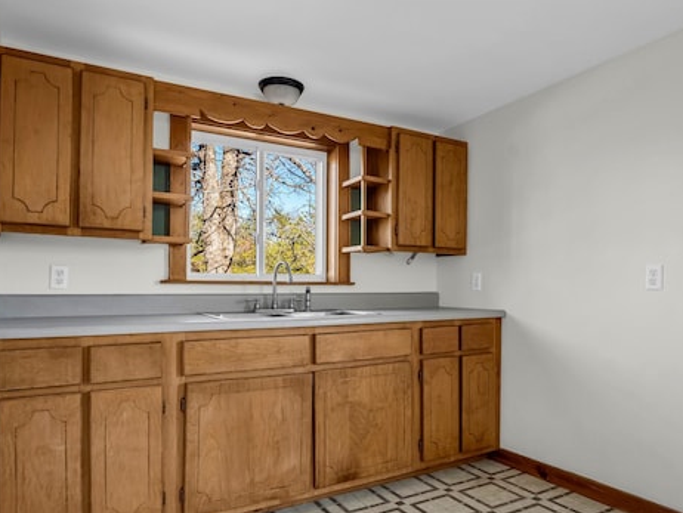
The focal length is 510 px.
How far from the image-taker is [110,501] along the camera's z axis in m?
2.04

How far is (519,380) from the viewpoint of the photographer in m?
3.07

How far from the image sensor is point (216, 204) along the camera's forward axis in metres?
3.14

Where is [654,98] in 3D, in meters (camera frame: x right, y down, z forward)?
(1.49, -0.75, 2.44)

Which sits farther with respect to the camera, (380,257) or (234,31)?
(380,257)

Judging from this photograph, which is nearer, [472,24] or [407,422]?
[472,24]

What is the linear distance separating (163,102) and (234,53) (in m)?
0.44

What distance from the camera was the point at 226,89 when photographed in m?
3.07

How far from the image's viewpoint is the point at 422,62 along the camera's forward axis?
8.98ft

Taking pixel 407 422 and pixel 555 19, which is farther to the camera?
pixel 407 422

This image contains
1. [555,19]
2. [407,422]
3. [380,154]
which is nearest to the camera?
[555,19]

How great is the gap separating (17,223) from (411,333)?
6.42 feet

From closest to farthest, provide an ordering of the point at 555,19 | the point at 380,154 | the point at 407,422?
the point at 555,19 < the point at 407,422 < the point at 380,154

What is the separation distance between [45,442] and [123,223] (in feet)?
3.25

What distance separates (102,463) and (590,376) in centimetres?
236

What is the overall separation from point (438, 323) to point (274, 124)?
1.49 metres

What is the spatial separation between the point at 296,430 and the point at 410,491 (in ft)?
2.49

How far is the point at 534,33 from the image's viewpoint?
2.41 m

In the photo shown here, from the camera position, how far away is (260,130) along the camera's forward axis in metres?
3.18

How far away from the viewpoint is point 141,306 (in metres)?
2.73

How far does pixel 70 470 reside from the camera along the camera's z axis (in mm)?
1986

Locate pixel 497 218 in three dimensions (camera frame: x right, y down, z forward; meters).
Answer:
(1.01, -0.24, 3.28)

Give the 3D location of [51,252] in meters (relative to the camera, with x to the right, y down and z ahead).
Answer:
(-1.41, -0.01, 2.56)
